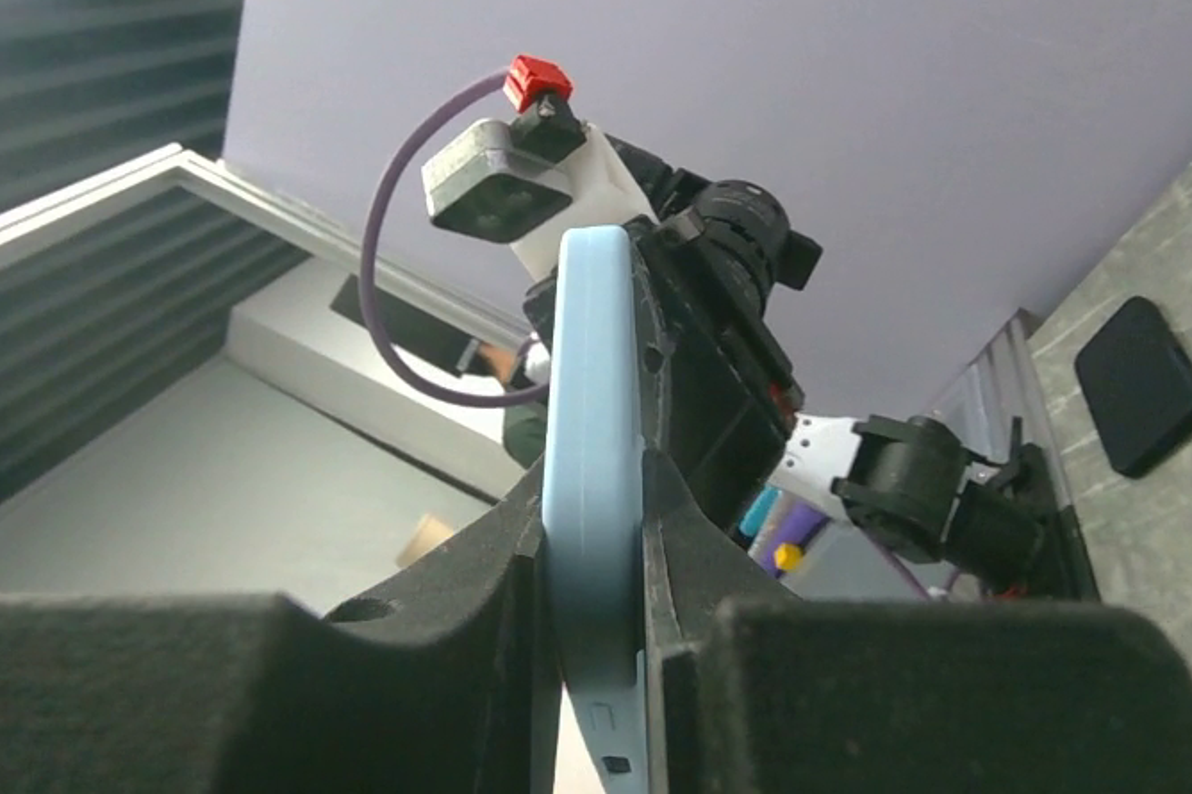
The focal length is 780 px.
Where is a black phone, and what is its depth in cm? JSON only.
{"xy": [1146, 393], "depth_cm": 51.9}
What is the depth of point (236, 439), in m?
3.309
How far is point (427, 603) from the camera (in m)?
0.072
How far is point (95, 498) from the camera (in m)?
2.848
